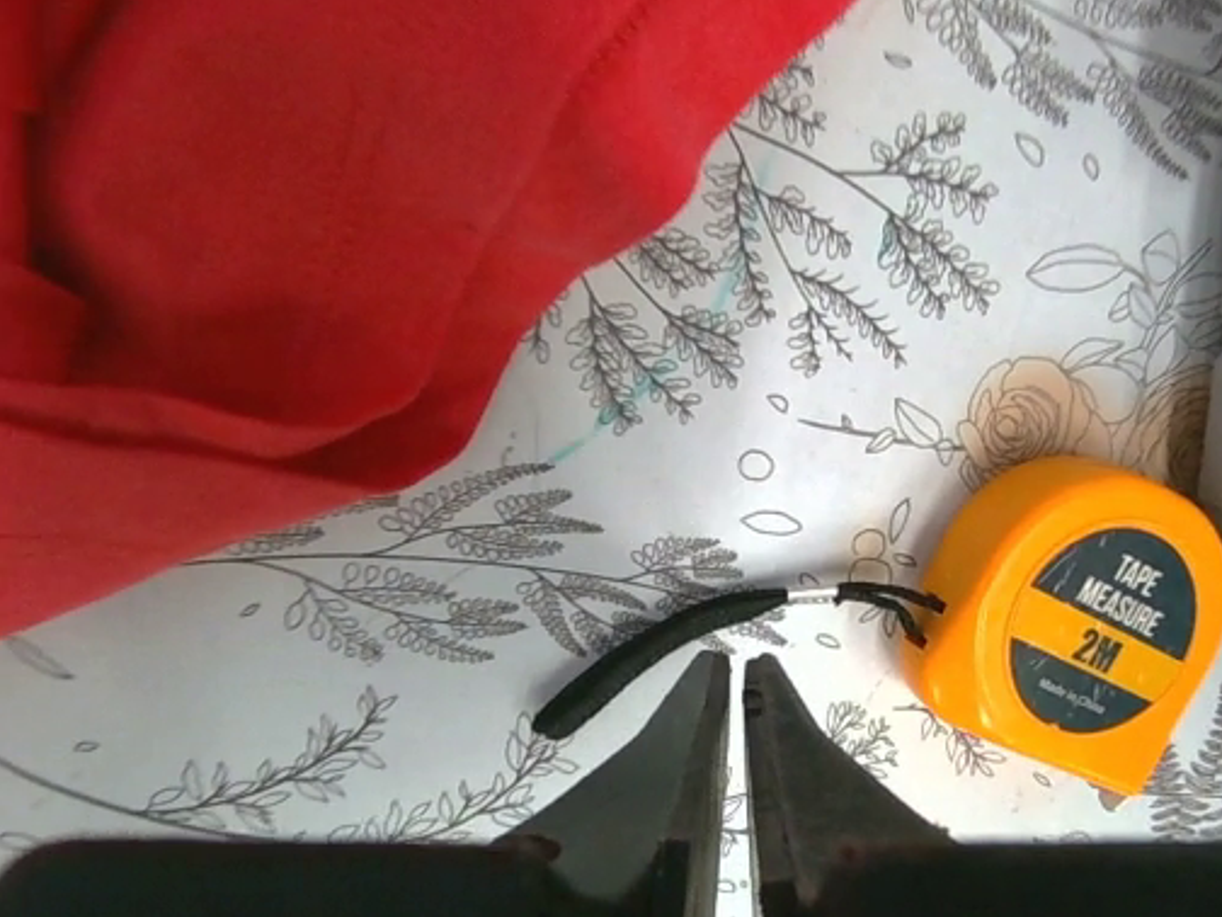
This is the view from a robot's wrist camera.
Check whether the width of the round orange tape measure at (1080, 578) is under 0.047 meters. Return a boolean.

False

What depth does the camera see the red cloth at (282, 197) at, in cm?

11.7 centimeters

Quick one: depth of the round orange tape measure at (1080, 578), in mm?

171 millimeters

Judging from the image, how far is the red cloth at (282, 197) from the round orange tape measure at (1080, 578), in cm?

13.9 centimeters

